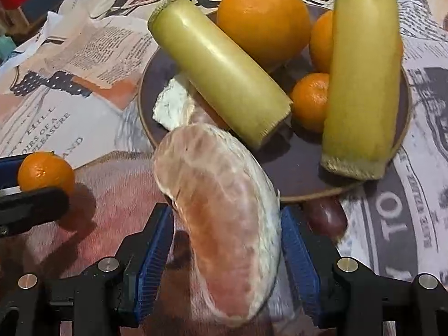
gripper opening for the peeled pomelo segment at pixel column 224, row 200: 4.1 centimeters
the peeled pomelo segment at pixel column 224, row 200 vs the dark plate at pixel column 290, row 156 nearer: the peeled pomelo segment
